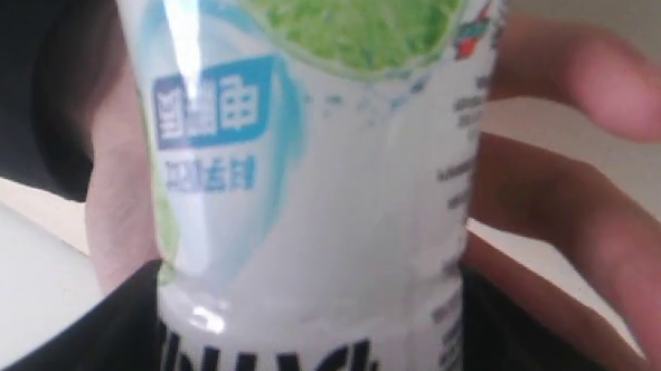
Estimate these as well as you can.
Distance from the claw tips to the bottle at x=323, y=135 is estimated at 0.055 m.
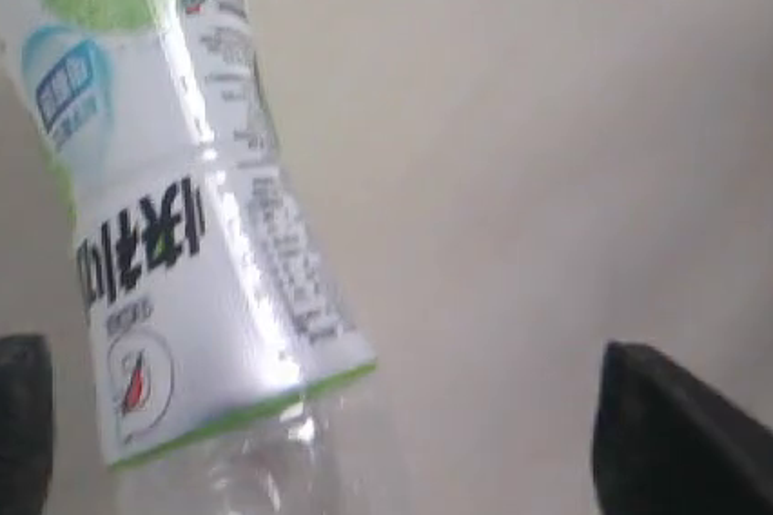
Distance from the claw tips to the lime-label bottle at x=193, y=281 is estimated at 0.084 m.
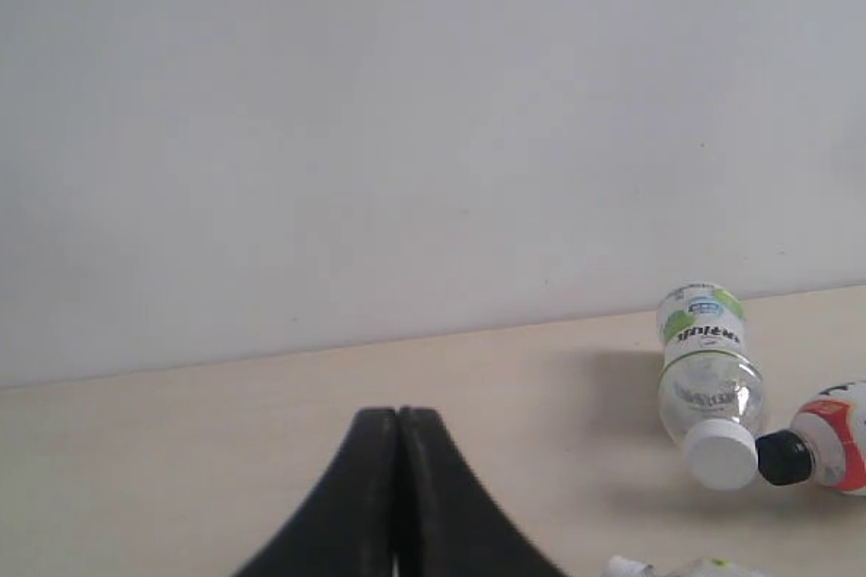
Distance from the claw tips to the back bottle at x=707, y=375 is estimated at 0.395 m.
